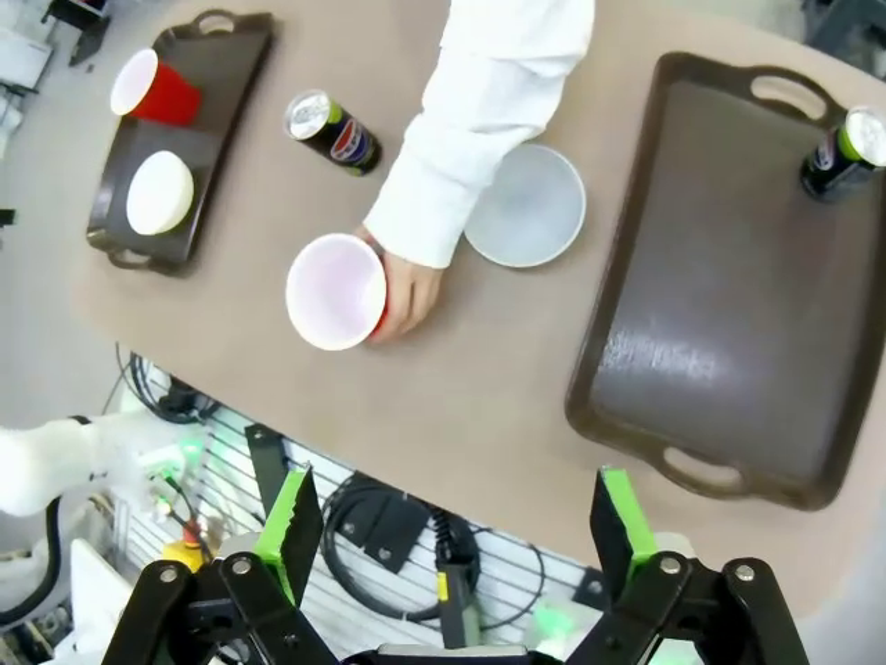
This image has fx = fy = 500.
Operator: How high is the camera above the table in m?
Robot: About 0.469m.
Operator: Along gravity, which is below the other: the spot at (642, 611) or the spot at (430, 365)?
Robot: The spot at (430, 365).
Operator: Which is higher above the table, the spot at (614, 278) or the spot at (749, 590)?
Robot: The spot at (749, 590).
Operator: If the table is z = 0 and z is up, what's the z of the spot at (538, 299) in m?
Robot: About 0.000m.
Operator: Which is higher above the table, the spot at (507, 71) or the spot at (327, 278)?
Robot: The spot at (507, 71).
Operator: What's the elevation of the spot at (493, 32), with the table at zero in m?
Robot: About 0.166m.
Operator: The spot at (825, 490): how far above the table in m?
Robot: About 0.016m.
